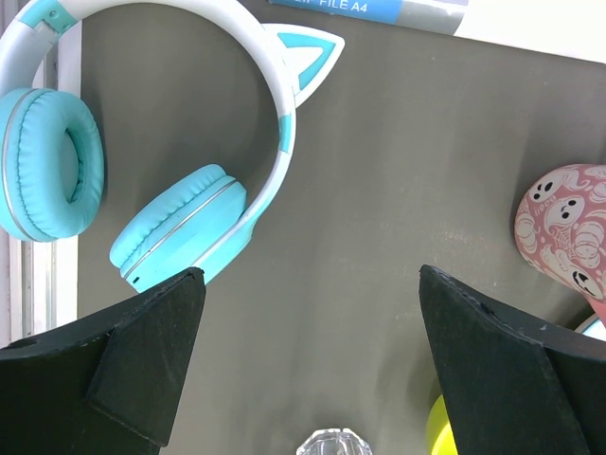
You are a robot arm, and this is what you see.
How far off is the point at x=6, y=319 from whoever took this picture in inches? Maybe 11.2 in.
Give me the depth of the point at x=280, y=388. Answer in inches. Looks like 12.0 in.
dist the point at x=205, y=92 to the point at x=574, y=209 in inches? About 9.8 in apart.
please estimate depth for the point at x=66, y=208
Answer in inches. Estimated at 8.4 in.
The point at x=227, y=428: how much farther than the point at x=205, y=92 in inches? 2.2 in farther.
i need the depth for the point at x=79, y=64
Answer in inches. 9.7 in.
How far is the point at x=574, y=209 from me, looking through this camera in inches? 8.8 in or so.
